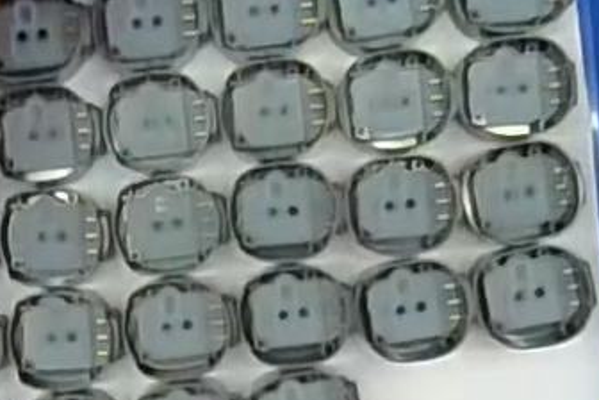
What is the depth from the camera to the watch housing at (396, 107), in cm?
25.5
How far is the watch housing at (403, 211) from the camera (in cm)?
25.4
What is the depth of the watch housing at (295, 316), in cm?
25.6
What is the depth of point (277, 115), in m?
0.253
